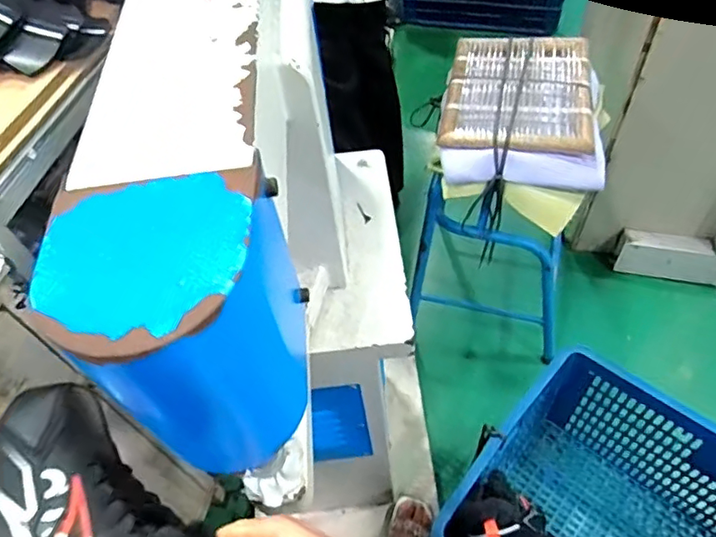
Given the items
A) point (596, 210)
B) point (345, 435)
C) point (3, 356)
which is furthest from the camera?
point (596, 210)

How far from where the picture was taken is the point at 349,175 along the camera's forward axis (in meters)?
0.688

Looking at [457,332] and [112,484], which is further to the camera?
[457,332]

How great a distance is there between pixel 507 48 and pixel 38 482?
96.6 cm

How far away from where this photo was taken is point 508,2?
6.490 ft

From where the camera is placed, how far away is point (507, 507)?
30.06 inches

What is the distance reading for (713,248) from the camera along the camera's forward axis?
1214 millimetres

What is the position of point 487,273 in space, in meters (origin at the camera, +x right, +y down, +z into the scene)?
(0.326, 0.011, 1.394)

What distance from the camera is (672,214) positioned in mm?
1218

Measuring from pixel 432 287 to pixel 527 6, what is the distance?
3.932ft

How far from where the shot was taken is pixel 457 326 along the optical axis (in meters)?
1.300

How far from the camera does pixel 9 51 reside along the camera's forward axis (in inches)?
23.74

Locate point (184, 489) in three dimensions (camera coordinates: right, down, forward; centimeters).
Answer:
(-27.2, 34.7, 87.2)

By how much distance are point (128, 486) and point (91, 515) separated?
0.048 m

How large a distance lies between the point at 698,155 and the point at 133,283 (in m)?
1.196

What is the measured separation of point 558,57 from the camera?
0.977m

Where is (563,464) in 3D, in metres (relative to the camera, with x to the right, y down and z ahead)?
(0.405, 0.386, 1.084)

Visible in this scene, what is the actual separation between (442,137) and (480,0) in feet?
4.568

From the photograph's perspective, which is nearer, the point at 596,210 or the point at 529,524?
the point at 529,524

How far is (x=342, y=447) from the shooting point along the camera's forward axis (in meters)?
0.756

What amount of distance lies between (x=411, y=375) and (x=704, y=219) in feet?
2.364

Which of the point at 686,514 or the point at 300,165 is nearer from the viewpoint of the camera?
the point at 300,165

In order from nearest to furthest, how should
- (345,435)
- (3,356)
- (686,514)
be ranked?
1. (3,356)
2. (345,435)
3. (686,514)
